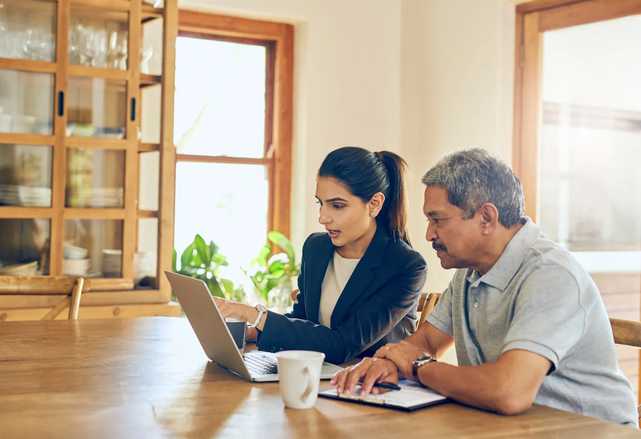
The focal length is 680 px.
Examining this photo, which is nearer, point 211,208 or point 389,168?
point 389,168

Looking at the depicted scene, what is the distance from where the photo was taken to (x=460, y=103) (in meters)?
3.82

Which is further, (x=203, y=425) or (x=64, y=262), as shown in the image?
(x=64, y=262)

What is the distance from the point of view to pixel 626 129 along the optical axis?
3.16 m

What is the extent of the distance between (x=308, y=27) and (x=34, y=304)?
85.9 inches

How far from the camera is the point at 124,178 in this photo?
124 inches

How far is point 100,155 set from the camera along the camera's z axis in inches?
123

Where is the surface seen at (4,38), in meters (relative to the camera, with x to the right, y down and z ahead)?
(-1.36, -0.78, 2.91)

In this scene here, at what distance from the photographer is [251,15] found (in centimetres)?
392

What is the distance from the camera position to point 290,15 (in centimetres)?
394

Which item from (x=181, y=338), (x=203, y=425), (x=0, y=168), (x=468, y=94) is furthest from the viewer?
(x=468, y=94)

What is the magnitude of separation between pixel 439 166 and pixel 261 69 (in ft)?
9.23

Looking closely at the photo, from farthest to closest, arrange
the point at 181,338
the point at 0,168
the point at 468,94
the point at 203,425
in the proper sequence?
the point at 468,94, the point at 0,168, the point at 181,338, the point at 203,425

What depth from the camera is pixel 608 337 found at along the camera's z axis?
1.37 metres

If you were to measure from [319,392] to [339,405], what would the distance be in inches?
3.4

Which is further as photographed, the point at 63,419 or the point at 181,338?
the point at 181,338

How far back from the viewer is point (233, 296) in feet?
12.5

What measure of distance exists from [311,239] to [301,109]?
199 cm

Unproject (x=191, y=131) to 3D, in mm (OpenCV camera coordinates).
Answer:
(-751, -513, 3930)

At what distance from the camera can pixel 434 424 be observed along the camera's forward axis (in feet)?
3.51

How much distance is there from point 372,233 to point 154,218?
58.3 inches

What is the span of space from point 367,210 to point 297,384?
98 centimetres

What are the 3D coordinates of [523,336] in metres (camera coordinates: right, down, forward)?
(0.37, 0.21, 1.22)
